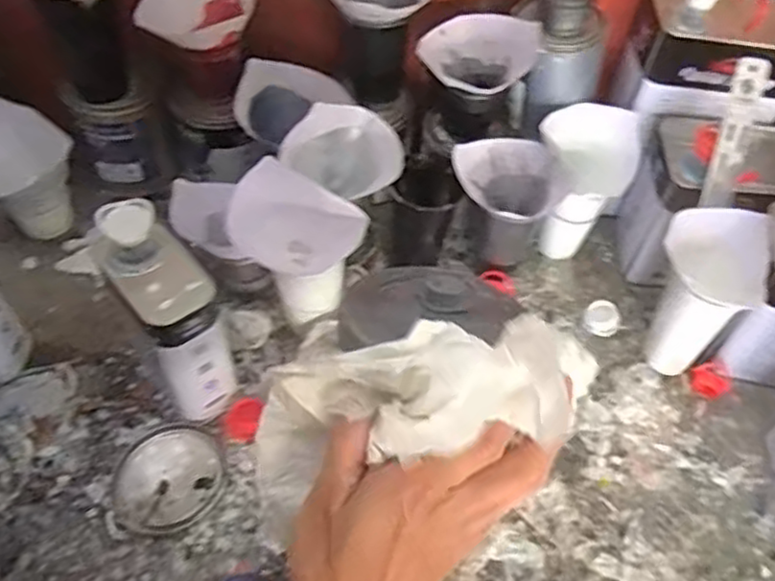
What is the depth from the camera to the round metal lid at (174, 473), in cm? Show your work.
Edges: (111, 480), (224, 479)
Physical span parallel to the image plane ≈ 10.4 cm
Span in the image = sqrt((224 - 111)^2 + (480 - 479)^2) = 113 px
Focal length ≈ 710 px
Distance = focal length * physical span / span in the image = 710 * 10.4 / 113 = 65.3 cm
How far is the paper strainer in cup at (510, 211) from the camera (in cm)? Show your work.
Edges: (510, 138), (510, 269)
Physical span parallel to the image plane ≈ 15.1 cm
Span in the image = 269 - 138 = 131 px
Distance = focal length * physical span / span in the image = 710 * 15.1 / 131 = 81.8 cm
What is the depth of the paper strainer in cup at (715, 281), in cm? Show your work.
Edges: (710, 208), (679, 374)
Physical span parallel to the image plane ≈ 18.2 cm
Span in the image = sqrt((710 - 679)^2 + (374 - 208)^2) = 169 px
Distance = focal length * physical span / span in the image = 710 * 18.2 / 169 = 76.5 cm
